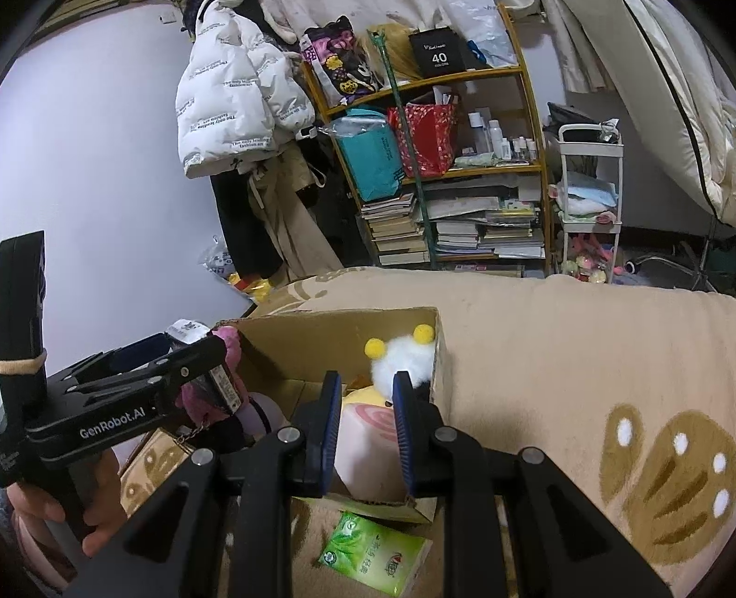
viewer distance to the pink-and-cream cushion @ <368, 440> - 159 millimeters
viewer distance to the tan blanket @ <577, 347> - 254 millimeters
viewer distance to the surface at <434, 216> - 973 millimeters
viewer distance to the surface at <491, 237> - 964 millimeters
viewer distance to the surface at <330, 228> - 1158 millimeters
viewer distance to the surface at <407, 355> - 211 millimeters
